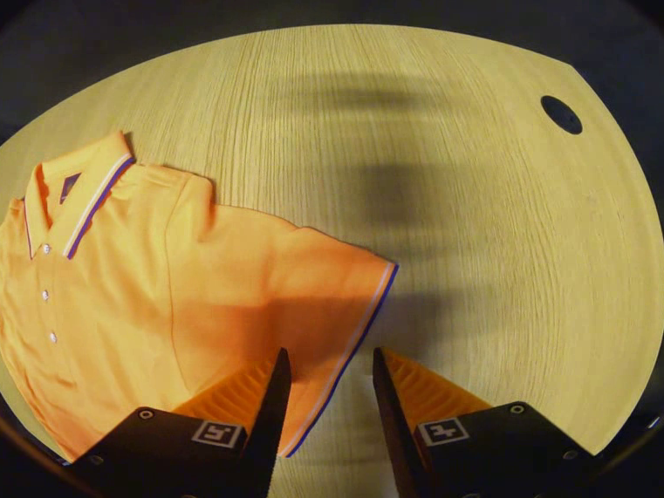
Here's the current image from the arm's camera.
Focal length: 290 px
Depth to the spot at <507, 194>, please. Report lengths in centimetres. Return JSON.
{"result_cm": 15.3}
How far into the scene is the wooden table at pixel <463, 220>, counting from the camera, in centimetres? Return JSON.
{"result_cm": 15.1}
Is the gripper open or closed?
The gripper is open, with a gap between its two fingers.
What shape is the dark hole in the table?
Round, looking oval here
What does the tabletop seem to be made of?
It seems to be made of light wood or a wood-grain laminate.
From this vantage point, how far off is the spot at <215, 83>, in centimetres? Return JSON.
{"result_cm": 17.5}
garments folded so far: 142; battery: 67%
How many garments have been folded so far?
142 garments
